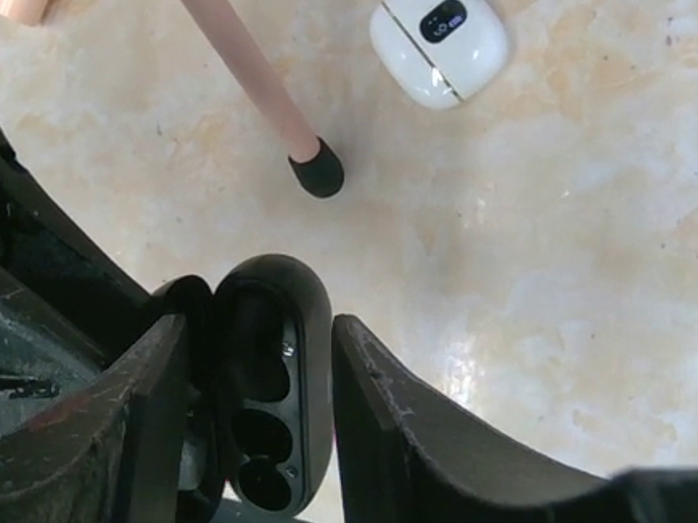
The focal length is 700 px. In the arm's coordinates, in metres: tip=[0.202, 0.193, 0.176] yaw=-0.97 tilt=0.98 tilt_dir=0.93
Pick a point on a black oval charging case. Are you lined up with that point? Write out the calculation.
Black oval charging case: at (270, 304)
Where the gripper would land if it went straight down: (272, 326)
Offset right in the picture ≈ 0.001 m
Offset up in the picture ≈ 0.005 m
Picture right, in the arm's axes = (cos(yaw), sin(yaw)) = (cos(-0.97), sin(-0.97)) = (0.565, -0.825)
Picture up, in the arm's axes = (-sin(yaw), cos(yaw)) = (0.825, 0.565)
Move = offset right × picture right + offset up × picture up = 0.001 × (0.565, -0.825) + 0.005 × (0.825, 0.565) = (0.005, 0.002) m
New position = tip + move = (0.202, 0.193) + (0.005, 0.002) = (0.207, 0.195) m
Length of the move = √(0.005² + 0.002²) = 0.005 m
Lined up (within 0.02 m)? 0.005 < 0.02, so yes
